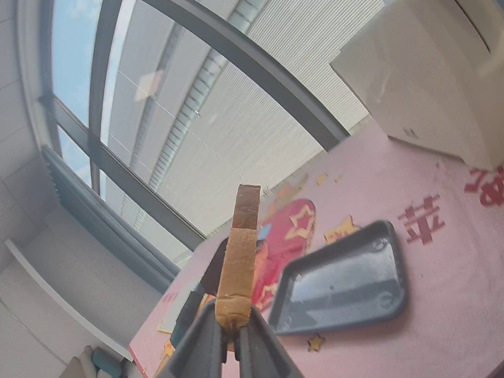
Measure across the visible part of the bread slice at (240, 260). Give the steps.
True span ≈ 1.3 cm
Edges: (224, 259), (254, 262)
Span in the image = √((254 − 224)² + (262 − 259)²) = 30 px
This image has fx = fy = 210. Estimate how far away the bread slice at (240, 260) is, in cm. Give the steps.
Distance from the camera = focal length × true span / span in the image = 210 × 1.3 / 30 = 9.1 cm
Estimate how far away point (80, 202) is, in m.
2.180
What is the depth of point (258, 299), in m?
0.291
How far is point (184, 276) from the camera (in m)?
0.817
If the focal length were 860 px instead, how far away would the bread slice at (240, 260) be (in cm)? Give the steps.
Distance from the camera = focal length × true span / span in the image = 860 × 1.3 / 30 = 37.3 cm
